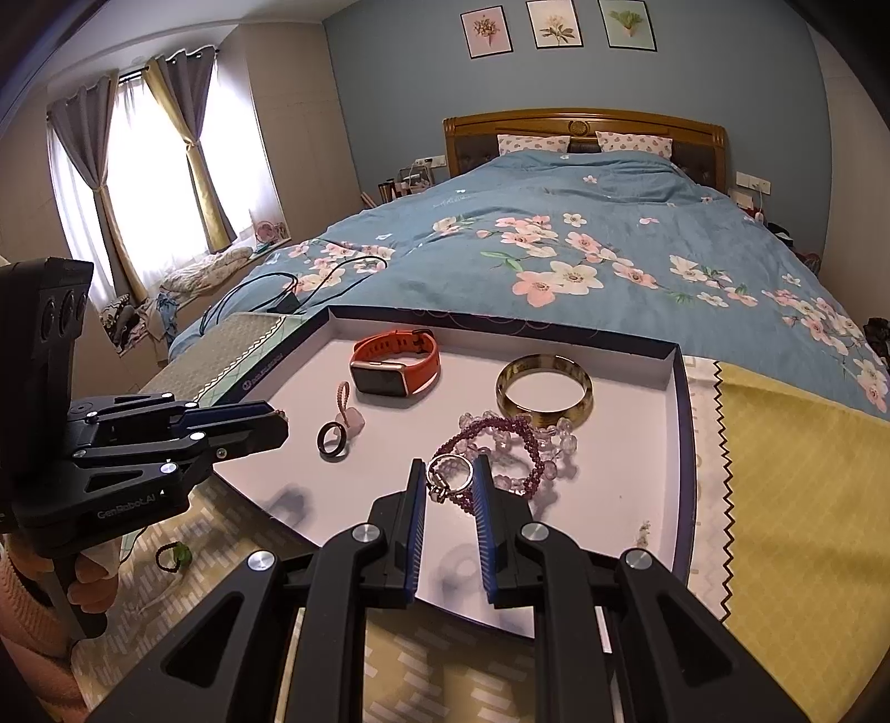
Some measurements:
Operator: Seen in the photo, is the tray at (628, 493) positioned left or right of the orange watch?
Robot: right
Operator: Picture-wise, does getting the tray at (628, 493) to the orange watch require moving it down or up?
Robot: up
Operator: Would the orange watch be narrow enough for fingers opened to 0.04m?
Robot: no
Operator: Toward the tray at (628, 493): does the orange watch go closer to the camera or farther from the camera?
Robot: closer
